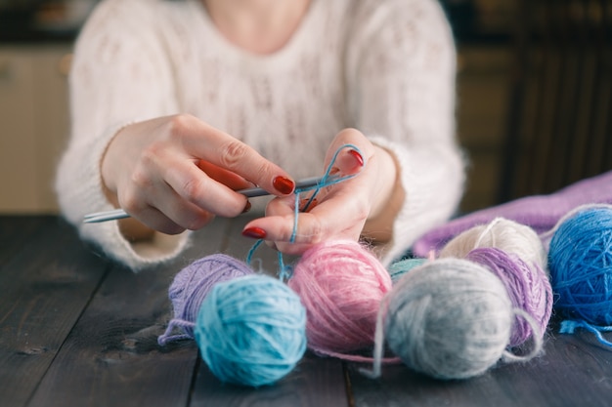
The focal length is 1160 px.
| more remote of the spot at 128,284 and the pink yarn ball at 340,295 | spot at 128,284 |
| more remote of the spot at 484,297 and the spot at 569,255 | spot at 569,255 |
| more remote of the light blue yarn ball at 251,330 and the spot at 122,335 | spot at 122,335 |
